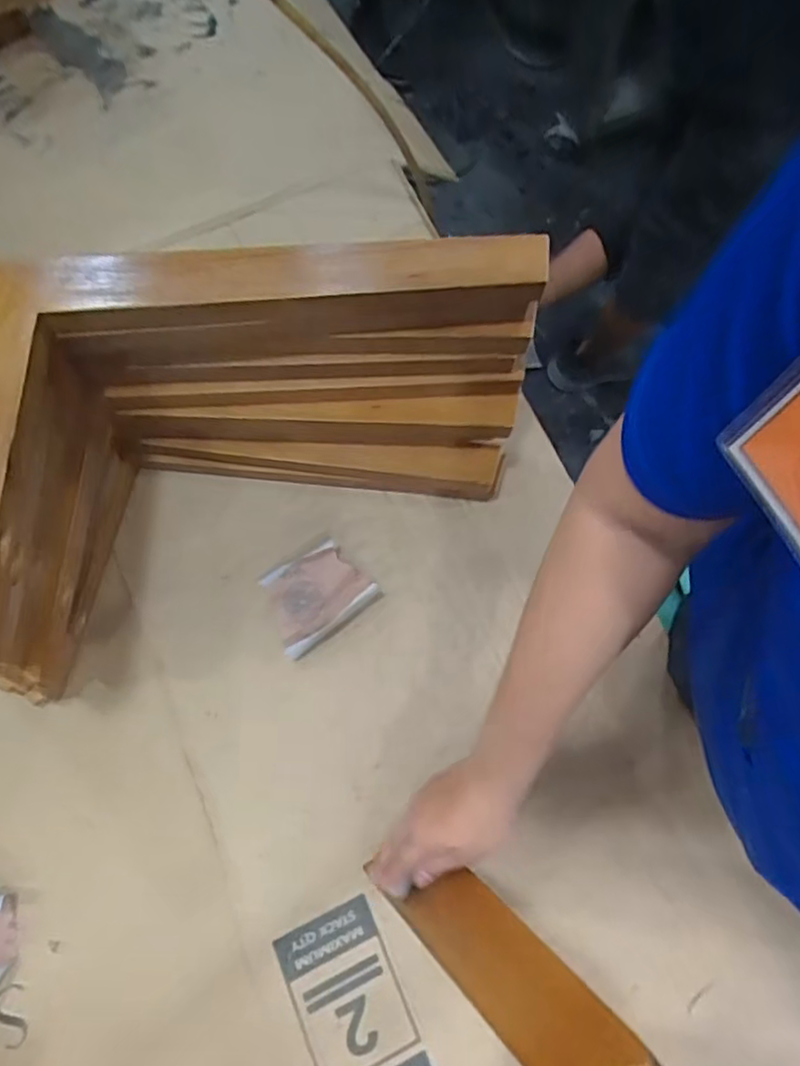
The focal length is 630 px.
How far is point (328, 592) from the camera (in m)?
0.631
